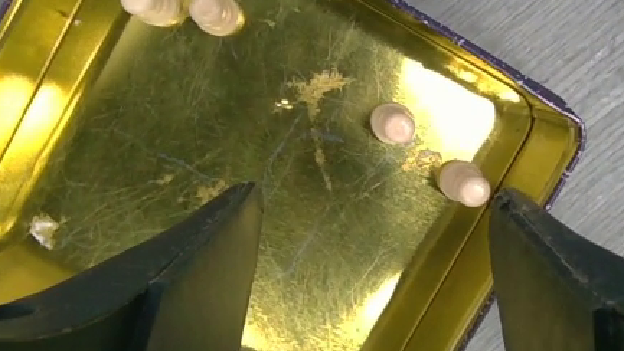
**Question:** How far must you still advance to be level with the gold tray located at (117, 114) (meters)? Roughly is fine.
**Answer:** 0.07 m

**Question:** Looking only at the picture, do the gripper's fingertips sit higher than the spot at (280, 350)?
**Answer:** Yes

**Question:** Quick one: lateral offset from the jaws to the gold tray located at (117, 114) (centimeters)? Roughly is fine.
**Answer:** Left 10 cm

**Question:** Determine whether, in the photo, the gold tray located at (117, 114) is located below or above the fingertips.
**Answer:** Above

